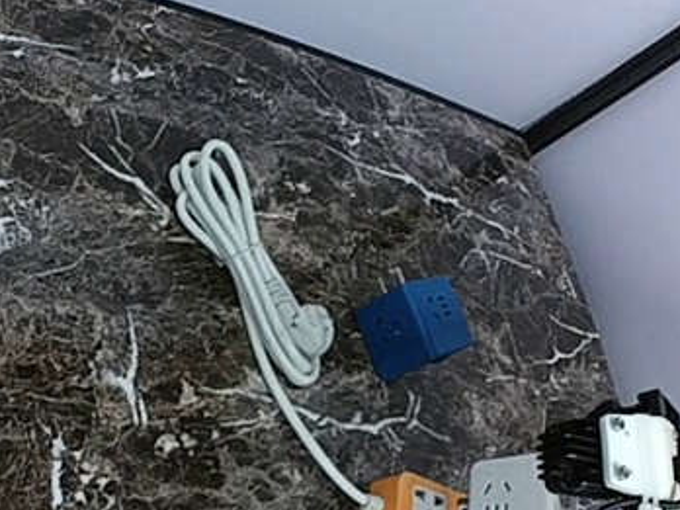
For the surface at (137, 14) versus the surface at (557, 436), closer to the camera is the surface at (557, 436).
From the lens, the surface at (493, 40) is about 76.1 cm away.
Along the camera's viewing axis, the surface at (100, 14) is 49.0 cm out.
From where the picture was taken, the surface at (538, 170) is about 98.1 cm away.
